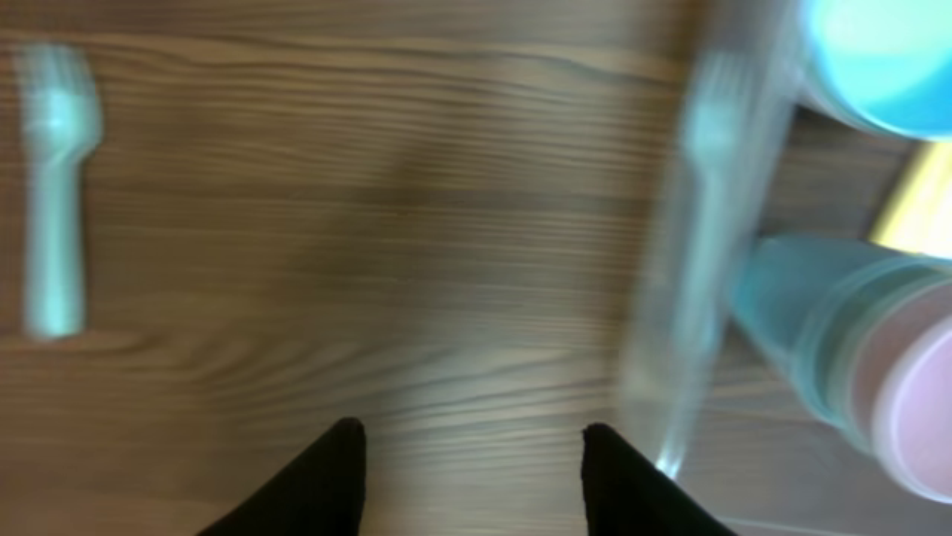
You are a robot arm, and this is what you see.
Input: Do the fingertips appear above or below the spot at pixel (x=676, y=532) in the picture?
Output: The fingertips appear above the spot at pixel (x=676, y=532) in the picture.
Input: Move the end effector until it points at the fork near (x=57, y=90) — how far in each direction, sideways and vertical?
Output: Aligning the claw with the fork near (x=57, y=90) in the end effector's frame takes 0.210 meters to the left and 0.047 meters up.
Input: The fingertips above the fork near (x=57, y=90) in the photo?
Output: No.
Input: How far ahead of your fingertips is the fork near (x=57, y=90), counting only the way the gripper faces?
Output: In the pointing direction, the distance still to close between the jaws and the fork near (x=57, y=90) is 0.183 meters.
